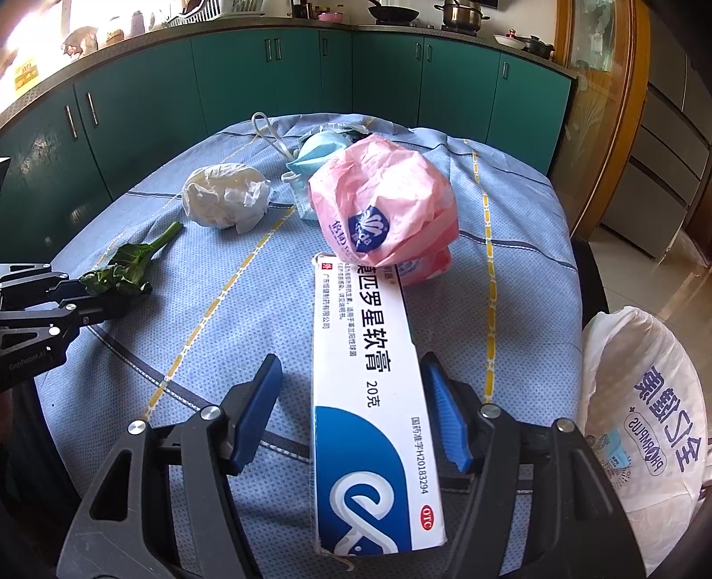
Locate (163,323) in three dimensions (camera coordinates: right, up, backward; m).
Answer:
(-0.118, -0.021, -0.140)

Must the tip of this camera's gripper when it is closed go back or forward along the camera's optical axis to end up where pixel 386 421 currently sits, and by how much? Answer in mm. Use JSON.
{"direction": "back", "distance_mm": 43}

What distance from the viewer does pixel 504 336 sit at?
0.448ft

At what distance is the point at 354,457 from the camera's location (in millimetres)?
77

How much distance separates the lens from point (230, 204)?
180 mm

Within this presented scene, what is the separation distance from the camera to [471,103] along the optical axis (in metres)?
1.173

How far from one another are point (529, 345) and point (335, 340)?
11.1cm

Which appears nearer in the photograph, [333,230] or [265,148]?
[333,230]

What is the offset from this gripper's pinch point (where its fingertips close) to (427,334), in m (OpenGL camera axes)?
(0.038, 0.013, -0.010)

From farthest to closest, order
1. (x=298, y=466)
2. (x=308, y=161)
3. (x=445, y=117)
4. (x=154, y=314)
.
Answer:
(x=445, y=117), (x=308, y=161), (x=154, y=314), (x=298, y=466)

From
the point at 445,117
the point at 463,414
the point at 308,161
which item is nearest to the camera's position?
the point at 463,414

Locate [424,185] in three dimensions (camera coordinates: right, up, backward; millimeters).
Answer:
(29, 42, -103)

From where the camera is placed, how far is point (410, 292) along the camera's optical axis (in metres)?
0.157

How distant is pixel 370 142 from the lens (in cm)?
12.4

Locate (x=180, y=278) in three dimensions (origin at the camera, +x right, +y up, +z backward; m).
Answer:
(-0.121, 0.007, -0.166)

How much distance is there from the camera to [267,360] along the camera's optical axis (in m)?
0.108

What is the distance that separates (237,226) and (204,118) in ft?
2.484

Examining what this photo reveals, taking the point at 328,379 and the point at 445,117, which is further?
the point at 445,117

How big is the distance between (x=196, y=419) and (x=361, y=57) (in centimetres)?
181.2

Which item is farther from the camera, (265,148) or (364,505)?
(265,148)

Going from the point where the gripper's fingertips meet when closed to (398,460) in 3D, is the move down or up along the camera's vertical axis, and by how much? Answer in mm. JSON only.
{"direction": "down", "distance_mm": 19}

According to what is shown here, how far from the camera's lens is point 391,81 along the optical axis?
1.261m

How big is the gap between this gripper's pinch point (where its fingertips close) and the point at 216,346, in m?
0.074

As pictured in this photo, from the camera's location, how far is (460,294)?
156 millimetres

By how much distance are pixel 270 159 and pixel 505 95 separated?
151.3 cm

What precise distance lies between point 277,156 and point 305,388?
0.250 meters

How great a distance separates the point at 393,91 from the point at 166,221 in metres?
1.617
